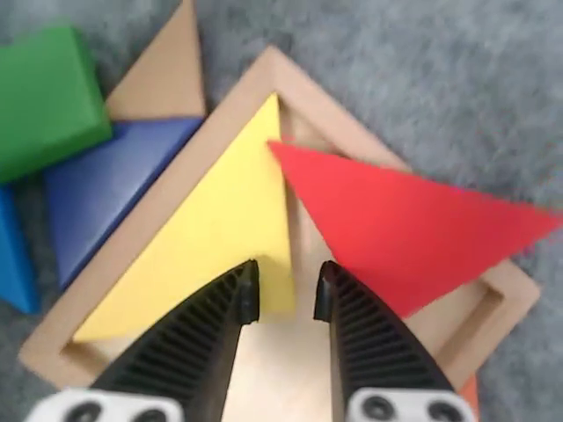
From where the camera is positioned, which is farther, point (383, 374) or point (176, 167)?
point (176, 167)

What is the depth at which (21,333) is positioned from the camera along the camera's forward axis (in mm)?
136

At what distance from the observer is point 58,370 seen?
0.426 feet

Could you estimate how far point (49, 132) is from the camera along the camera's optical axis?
0.362 feet

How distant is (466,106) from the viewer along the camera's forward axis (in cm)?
14.1

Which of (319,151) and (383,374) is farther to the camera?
(319,151)

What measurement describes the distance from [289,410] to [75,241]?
94 mm

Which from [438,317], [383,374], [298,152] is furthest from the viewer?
[438,317]

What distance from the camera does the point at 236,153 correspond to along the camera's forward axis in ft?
0.412

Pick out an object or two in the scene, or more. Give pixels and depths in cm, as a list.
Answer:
- tray [515,295]: 13.9 cm

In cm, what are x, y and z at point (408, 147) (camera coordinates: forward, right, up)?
(14.1, 4.6, 2.1)

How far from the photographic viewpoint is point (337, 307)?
0.104 metres

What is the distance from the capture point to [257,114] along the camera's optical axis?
0.125 metres

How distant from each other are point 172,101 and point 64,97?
2.9cm

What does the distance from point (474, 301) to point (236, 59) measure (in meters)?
0.118

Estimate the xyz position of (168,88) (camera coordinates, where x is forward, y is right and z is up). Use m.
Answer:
(0.122, -0.033, 0.036)

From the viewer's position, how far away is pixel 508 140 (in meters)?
0.144

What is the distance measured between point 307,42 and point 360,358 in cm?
9.9
